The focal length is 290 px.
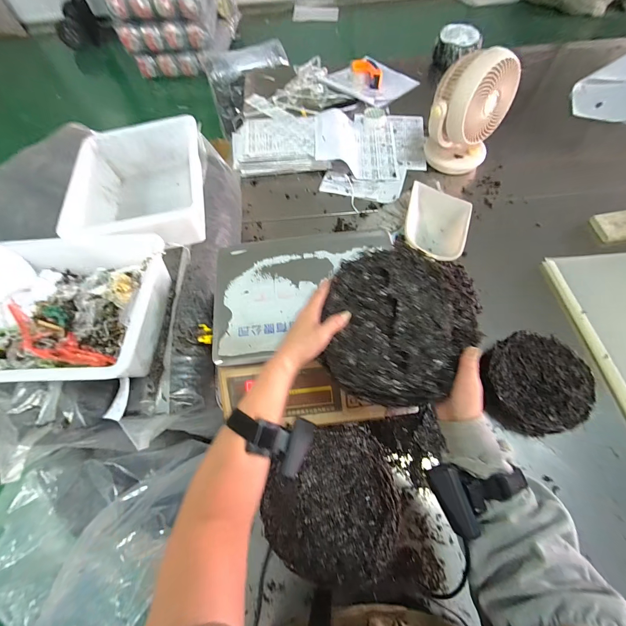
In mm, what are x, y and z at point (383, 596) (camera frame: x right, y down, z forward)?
(127, 512, 531)

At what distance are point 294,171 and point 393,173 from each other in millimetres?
341

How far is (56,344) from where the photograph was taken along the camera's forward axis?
52.4 cm

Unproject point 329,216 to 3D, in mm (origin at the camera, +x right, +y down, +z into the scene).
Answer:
(53, -308, 932)

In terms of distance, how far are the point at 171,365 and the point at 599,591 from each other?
62.2 centimetres

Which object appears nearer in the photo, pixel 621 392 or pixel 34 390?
pixel 34 390

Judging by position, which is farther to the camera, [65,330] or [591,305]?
[591,305]

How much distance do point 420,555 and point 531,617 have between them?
1.079ft

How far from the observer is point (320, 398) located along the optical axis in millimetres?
487

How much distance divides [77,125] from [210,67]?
671mm

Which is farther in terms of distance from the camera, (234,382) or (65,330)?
(65,330)

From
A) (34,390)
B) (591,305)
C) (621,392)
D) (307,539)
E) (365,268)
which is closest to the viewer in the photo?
(365,268)

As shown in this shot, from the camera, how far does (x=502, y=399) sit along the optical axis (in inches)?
23.95

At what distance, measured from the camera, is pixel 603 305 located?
85.1 centimetres

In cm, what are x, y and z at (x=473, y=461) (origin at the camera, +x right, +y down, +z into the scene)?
(18.1, 16.8, 33.1)

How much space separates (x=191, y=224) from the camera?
648 millimetres

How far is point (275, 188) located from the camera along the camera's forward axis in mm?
1003

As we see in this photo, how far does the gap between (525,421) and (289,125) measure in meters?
1.131

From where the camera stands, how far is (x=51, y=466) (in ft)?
2.610

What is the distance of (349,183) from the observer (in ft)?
3.179

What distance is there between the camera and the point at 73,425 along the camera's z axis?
0.533 m

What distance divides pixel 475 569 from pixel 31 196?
1.577 metres

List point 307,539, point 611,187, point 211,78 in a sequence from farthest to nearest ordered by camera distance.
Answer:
point 211,78 → point 611,187 → point 307,539
